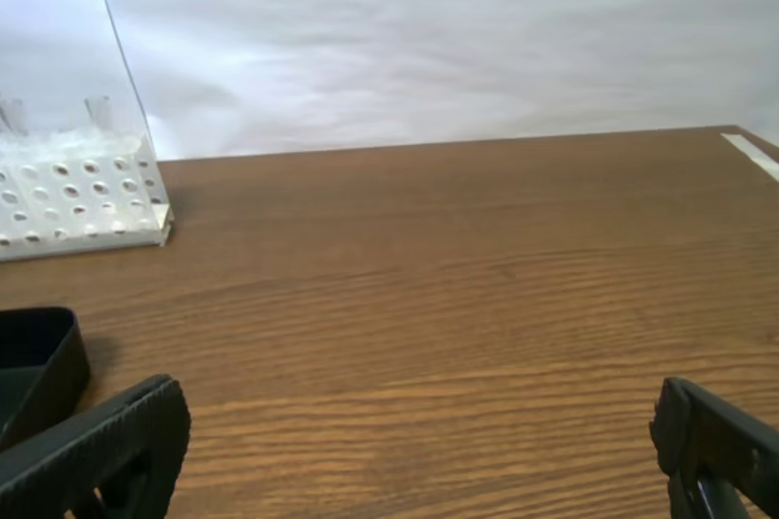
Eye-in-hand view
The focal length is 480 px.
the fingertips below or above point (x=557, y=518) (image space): above
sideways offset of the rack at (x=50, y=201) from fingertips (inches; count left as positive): +12.6
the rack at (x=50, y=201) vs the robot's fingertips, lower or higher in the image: higher
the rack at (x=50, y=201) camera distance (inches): 15.4
